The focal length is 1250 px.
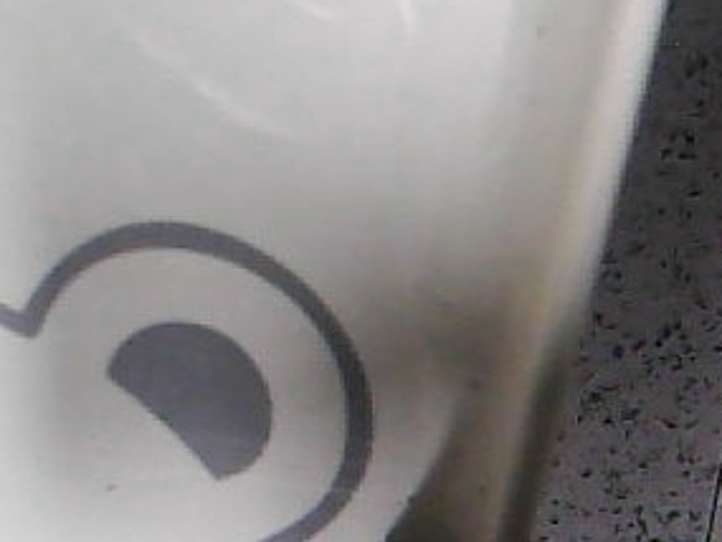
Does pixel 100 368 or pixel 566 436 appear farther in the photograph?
pixel 566 436

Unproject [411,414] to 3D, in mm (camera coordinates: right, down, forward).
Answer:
(5, 14, 123)

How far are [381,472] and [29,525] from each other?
3.8 cm

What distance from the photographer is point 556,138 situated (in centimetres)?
12.0

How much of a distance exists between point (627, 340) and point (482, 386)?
5.03 inches

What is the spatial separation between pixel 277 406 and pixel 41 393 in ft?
0.080

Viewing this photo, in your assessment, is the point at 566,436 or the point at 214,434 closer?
the point at 214,434

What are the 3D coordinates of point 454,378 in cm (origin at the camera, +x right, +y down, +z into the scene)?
(0.9, 1.0, 12.2)

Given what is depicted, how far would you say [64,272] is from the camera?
0.128 m

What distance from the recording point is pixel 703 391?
240mm

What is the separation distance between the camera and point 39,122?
0.126 m

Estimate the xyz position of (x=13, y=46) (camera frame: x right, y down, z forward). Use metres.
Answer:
(-0.033, -0.021, 0.125)

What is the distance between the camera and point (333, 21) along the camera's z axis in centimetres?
11.9

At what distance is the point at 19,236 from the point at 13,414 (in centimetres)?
1.8

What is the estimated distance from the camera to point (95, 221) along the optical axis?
0.126m

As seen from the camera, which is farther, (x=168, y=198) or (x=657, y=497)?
(x=657, y=497)

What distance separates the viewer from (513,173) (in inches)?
4.71

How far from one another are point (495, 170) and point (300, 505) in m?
0.039

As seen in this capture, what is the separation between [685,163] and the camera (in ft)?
0.792

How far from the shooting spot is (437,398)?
123 millimetres
